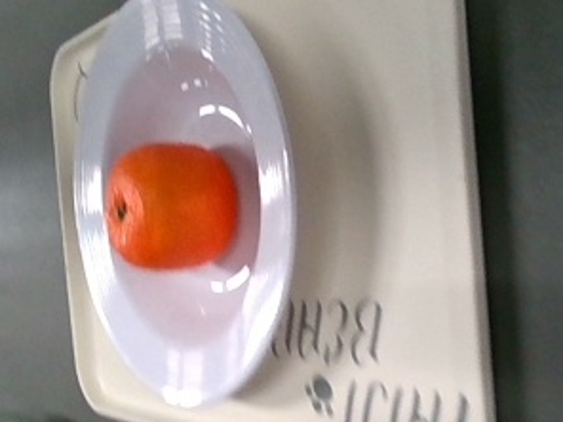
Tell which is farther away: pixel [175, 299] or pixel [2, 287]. pixel [2, 287]
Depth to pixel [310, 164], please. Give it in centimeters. 35.2
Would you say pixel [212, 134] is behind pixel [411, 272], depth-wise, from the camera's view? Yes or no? Yes.
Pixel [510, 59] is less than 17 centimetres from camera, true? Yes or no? No.
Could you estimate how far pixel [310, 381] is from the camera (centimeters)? 35.6
